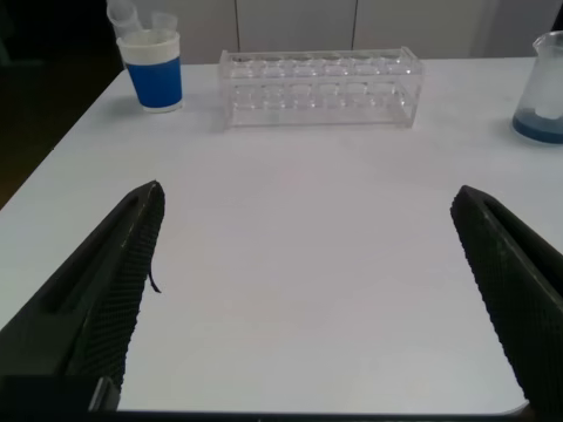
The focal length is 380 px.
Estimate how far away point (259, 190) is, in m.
0.375
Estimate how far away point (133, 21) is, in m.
0.439
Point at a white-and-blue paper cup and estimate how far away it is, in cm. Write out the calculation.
Position in the image: (150, 47)
Edges: (147, 31), (152, 112)
Size in pixels = sqrt((152 - 147)^2 + (112 - 31)^2) = 81 px
Actual size ≈ 10.0 cm
Depth = focal length * actual size / size in pixels = 380 * 10.0 / 81 = 46.9 cm
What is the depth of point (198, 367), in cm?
23.8
